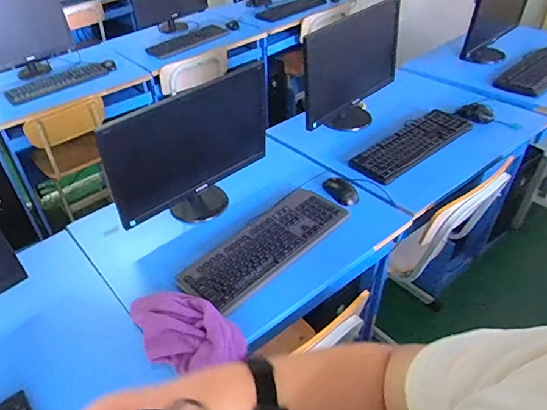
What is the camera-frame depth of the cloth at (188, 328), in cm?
86.2
